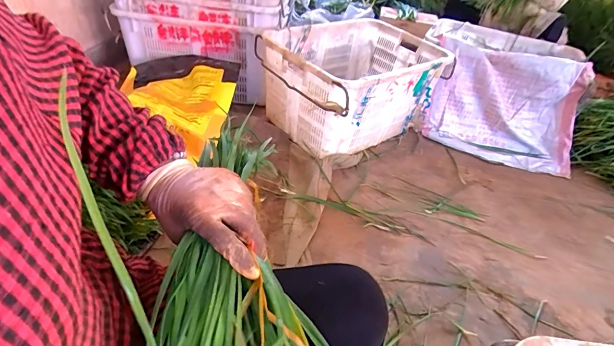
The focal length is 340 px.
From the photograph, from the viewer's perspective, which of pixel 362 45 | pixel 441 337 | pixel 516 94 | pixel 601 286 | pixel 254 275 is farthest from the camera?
pixel 362 45

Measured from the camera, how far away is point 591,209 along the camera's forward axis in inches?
52.75

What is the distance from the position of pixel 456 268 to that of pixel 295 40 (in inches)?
40.52

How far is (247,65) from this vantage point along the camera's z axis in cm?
150.1

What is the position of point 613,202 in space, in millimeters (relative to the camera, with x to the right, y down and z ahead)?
(1215, 115, 1364)

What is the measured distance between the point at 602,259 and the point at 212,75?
1.502 meters

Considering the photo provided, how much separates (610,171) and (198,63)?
1.825 m

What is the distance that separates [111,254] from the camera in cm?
25.8

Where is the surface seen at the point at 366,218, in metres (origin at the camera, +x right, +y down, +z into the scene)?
(0.195, 0.147, 1.123)

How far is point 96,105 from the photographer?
0.350 m

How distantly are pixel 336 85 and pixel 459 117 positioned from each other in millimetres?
853

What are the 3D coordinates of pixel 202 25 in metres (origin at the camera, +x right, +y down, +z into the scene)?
(-0.423, -0.596, 1.397)

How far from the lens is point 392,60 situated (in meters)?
1.713

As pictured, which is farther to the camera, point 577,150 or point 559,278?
point 577,150

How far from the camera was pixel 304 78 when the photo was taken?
3.846ft

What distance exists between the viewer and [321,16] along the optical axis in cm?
165.3

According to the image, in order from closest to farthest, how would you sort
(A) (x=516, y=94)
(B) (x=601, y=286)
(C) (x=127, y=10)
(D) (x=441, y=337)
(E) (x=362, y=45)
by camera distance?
(D) (x=441, y=337) → (B) (x=601, y=286) → (C) (x=127, y=10) → (A) (x=516, y=94) → (E) (x=362, y=45)

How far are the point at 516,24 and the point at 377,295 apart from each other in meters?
2.388

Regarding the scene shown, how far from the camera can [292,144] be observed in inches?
55.46

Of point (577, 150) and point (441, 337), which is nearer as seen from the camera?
point (441, 337)

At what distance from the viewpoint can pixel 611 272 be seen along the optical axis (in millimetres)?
1073

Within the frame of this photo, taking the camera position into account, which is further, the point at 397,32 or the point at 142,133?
the point at 397,32

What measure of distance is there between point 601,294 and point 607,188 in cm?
63.3
